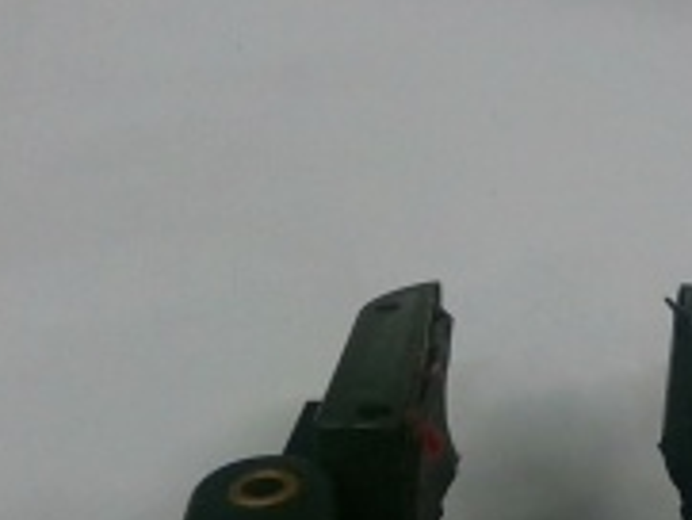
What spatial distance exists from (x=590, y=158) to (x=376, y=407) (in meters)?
0.113

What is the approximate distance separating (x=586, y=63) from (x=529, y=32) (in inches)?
0.73

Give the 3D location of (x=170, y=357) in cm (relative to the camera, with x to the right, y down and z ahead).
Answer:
(-3.0, 1.7, 15.1)

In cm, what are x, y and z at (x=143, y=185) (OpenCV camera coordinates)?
(-4.1, -1.5, 18.3)

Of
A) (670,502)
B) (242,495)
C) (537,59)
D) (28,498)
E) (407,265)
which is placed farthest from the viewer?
(537,59)

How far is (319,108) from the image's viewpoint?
19.2 cm

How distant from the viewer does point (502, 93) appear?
187 mm

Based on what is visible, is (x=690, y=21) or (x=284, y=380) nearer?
(x=284, y=380)

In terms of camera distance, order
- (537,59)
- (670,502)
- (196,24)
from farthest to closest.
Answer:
(196,24)
(537,59)
(670,502)

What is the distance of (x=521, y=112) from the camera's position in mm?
182

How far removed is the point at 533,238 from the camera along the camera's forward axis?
156 mm

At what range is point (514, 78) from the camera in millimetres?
190

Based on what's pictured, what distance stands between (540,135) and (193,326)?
81mm

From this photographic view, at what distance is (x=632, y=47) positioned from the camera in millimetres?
192

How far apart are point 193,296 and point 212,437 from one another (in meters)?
0.032

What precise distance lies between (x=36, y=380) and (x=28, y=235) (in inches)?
1.48

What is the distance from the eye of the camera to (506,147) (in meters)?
0.175

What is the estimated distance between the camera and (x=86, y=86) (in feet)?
0.693

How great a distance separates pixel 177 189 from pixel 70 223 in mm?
22

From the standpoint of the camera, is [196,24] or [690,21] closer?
[690,21]

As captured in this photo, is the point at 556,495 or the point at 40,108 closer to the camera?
the point at 556,495

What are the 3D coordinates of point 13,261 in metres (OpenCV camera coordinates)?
(-0.063, 0.001, 0.173)

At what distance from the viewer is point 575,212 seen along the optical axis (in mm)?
159
